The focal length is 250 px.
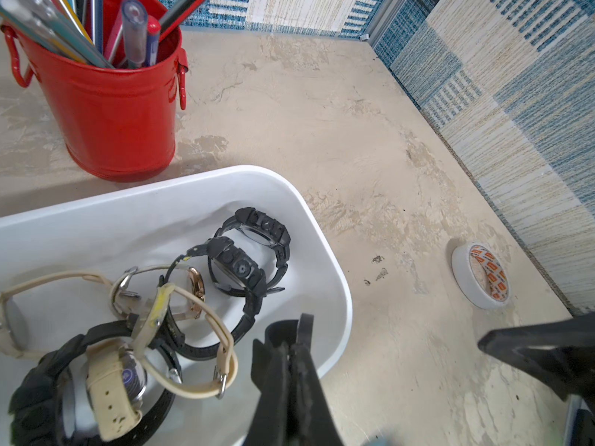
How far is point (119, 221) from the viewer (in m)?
0.175

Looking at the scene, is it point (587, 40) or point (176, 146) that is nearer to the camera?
point (176, 146)

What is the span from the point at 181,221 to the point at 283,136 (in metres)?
0.182

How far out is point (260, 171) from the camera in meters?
0.215

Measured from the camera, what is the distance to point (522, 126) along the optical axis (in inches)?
18.01

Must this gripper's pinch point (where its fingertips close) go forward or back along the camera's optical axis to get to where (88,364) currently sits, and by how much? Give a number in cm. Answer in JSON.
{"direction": "forward", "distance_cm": 4.7}

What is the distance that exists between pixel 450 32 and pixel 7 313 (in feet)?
2.307

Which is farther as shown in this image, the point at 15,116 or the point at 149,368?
the point at 15,116

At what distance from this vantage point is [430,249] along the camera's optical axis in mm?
372

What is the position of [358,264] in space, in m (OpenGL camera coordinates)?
(0.073, -0.046, -0.303)

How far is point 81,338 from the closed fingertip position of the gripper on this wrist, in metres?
0.130

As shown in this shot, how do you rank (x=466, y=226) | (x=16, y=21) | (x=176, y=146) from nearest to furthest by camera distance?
(x=16, y=21)
(x=176, y=146)
(x=466, y=226)

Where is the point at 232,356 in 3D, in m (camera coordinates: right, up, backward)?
(-0.044, -0.084, -0.170)

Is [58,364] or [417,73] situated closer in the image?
[58,364]

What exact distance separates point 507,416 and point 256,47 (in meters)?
0.583

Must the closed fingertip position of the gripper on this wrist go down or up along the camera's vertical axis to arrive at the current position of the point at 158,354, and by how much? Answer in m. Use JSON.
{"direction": "down", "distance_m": 0.040}

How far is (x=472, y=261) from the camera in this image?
38.5cm

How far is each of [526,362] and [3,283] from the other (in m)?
0.304

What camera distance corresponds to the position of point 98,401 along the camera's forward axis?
0.131 meters

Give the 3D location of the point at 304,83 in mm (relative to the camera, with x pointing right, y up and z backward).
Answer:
(11, 218, -409)

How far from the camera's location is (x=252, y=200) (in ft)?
0.791

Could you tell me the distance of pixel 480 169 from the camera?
0.527 meters

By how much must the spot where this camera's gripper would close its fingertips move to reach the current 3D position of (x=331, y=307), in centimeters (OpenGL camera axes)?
(3.0, -1.8, -11.4)

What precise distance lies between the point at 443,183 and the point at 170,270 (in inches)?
18.51

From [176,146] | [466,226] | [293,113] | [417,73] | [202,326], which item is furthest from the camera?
[417,73]

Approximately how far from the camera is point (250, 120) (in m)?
0.322

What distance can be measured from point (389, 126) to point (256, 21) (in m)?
0.291
